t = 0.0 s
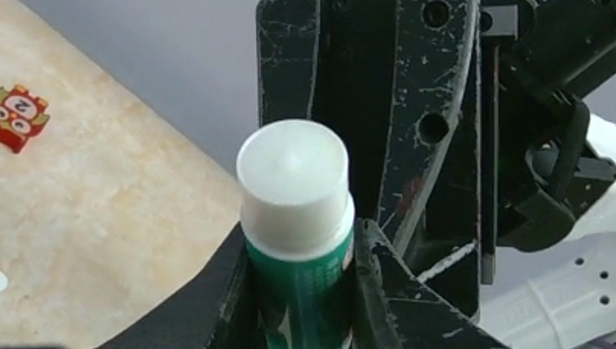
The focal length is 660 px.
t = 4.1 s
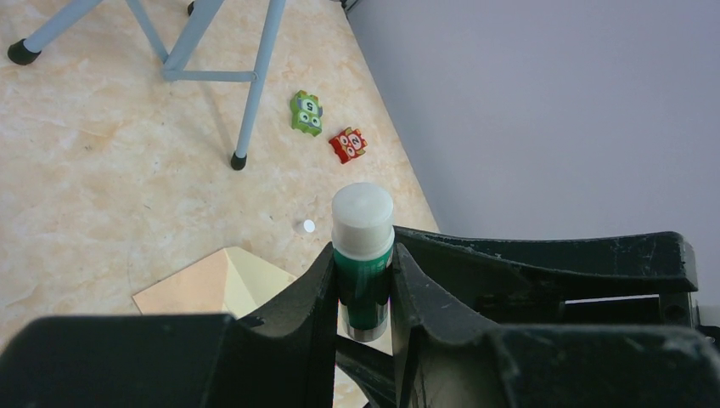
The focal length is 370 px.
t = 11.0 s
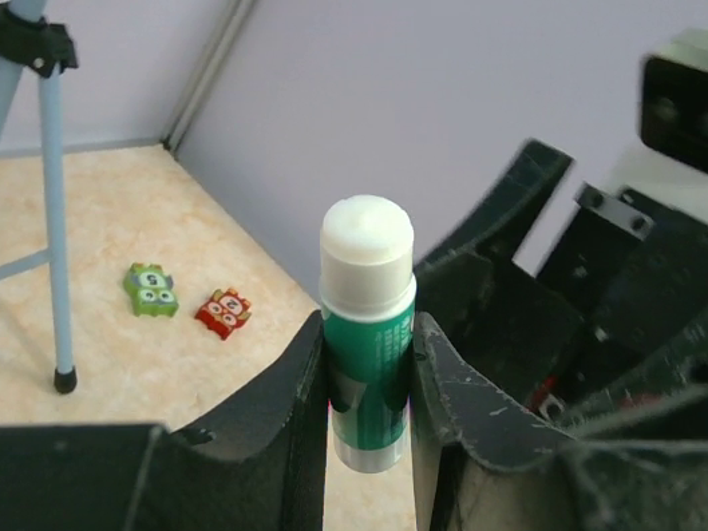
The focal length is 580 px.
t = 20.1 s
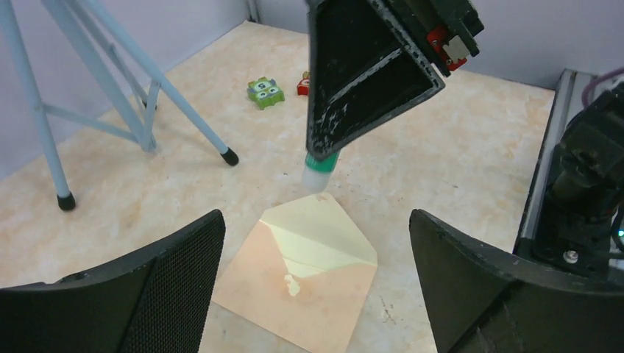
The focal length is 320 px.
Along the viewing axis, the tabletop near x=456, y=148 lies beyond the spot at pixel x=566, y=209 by 10.2 centimeters.
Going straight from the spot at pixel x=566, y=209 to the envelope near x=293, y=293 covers 33.4 centimeters.
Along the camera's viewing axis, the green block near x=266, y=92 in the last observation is 57.2 centimeters out.
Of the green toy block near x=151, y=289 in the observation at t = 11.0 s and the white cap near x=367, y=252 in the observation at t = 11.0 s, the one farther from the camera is the green toy block.
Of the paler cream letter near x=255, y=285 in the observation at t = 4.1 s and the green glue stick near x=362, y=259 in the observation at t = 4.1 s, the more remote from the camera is the paler cream letter.
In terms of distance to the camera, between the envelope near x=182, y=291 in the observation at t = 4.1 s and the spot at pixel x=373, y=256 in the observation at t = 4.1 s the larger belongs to the envelope near x=182, y=291 in the observation at t = 4.1 s.
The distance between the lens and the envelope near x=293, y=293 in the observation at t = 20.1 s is 35.1 centimeters.
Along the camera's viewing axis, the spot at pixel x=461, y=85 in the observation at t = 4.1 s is 74.8 centimeters out.
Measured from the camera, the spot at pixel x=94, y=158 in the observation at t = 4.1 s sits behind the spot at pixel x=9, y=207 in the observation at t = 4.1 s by 5.8 centimeters.
